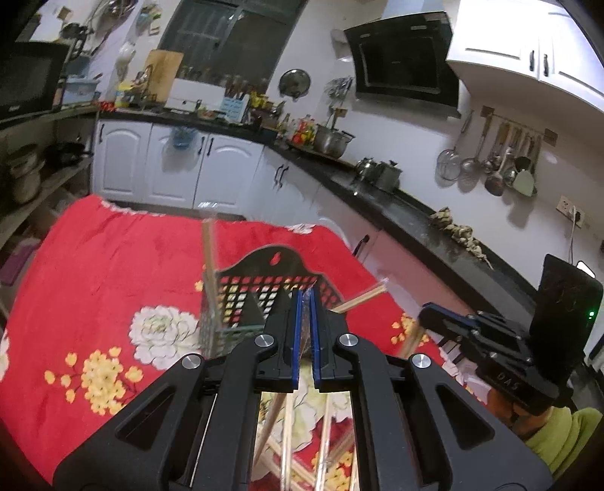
What distance is the point at (287, 409) from the camera at?
1) 10 centimetres 2) 24 centimetres 3) 15 centimetres
2) 24 centimetres
What distance is the point at (433, 125) from the camera at?
1) 162 centimetres 2) 103 centimetres
2) 103 centimetres
What distance is the point at (356, 122) from the camera at?
1) 349 centimetres 2) 762 centimetres 3) 1667 centimetres 4) 159 centimetres
4) 159 centimetres
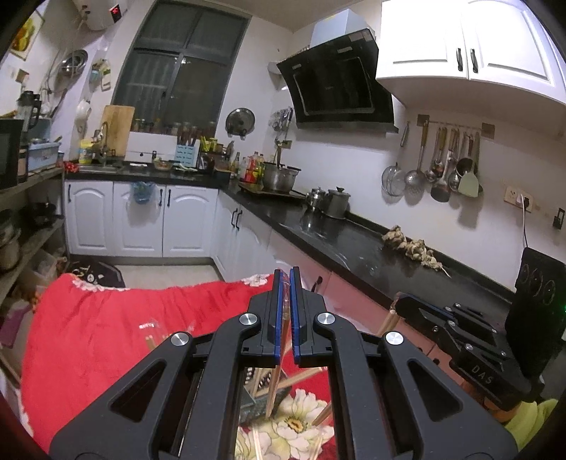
What distance is the point at (382, 229) from the camera at?
1) 109 centimetres 2) 52 centimetres 3) 75 centimetres
1) 109 centimetres
What distance is the point at (406, 147) from the camera at?
1) 172 centimetres 2) 96 centimetres
2) 96 centimetres
What distance is the point at (160, 254) from the camera at?
1) 514 centimetres 2) 280 centimetres 3) 83 centimetres 4) 153 centimetres
4) 153 centimetres
